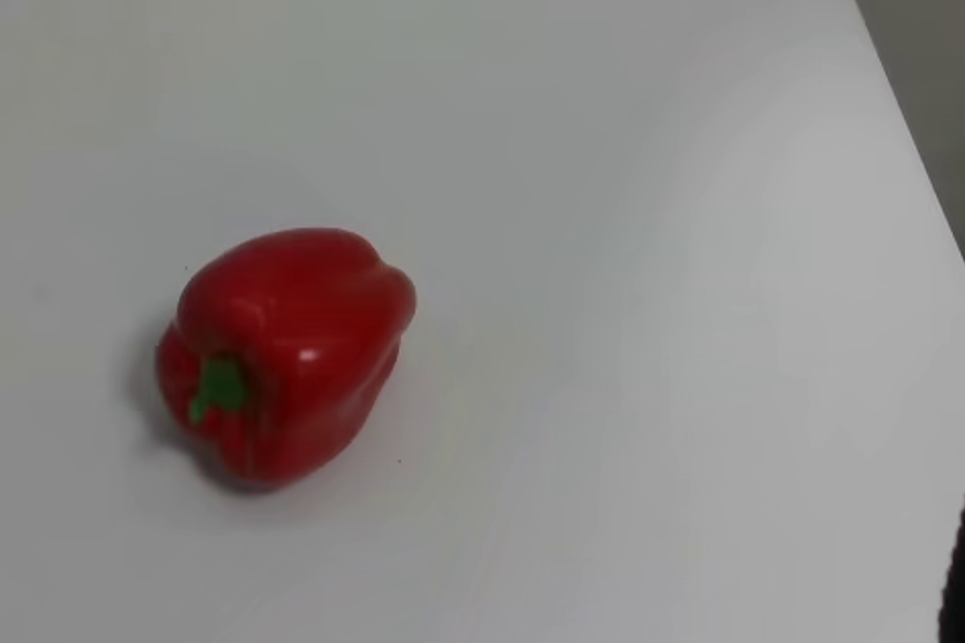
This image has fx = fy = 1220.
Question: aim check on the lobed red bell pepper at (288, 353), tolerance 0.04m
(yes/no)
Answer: no

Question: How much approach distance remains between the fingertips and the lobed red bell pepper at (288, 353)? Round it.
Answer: 0.23m

